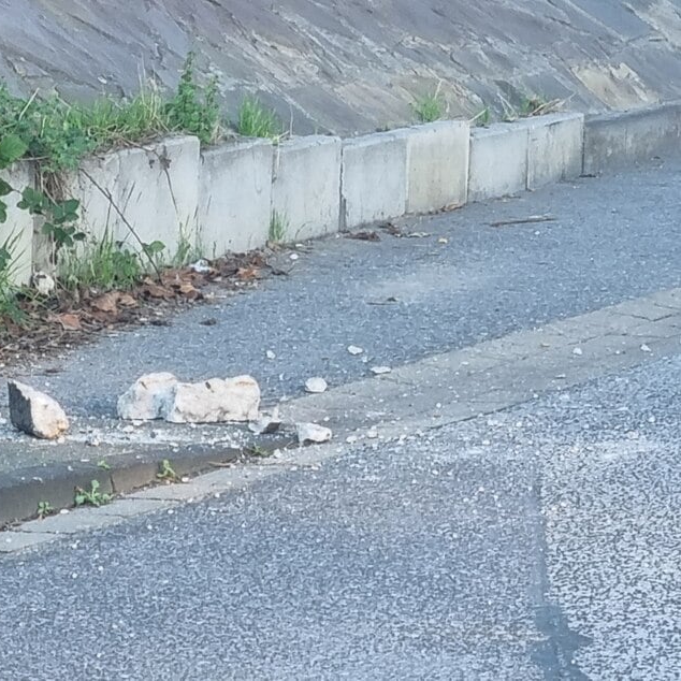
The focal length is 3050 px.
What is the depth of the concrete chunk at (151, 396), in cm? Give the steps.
Opposite edges: (118, 397), (172, 397)
Actual size: about 20.2 cm
Size in the image = 172 - 118 = 54 px
Depth = focal length * actual size / size in the image = 3050 * 20.2 / 54 = 1140.9 cm
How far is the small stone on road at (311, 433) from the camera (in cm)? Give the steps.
Opposite edges: (296, 434), (332, 431)
Actual size: about 13.3 cm
Size in the image = sqrt((332 - 296)^2 + (434 - 431)^2) = 36 px
Depth = focal length * actual size / size in the image = 3050 * 13.3 / 36 = 1126.8 cm
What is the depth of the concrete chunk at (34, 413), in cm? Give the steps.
Opposite edges: (7, 398), (69, 427)
Actual size: about 24.4 cm
Size in the image = sqrt((69 - 7)^2 + (427 - 398)^2) = 68 px
Depth = focal length * actual size / size in the image = 3050 * 24.4 / 68 = 1094.4 cm
